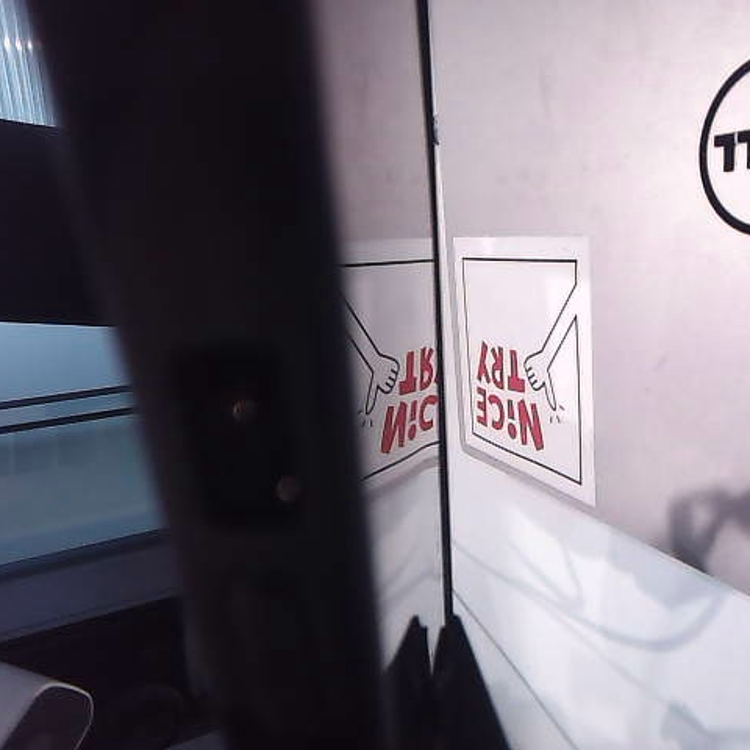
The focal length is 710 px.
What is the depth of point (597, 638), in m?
0.285
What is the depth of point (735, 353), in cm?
17.9
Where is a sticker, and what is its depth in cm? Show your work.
Location: (524, 303)
Edges: (521, 238), (526, 474)
Apparent span = √((526 − 521)² + (474 − 238)²) = 236 px
Actual span ≈ 9.0 cm
Depth = focal length × actual span / apparent span = 710 × 9.0 / 236 = 27.1 cm
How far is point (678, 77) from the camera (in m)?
0.181
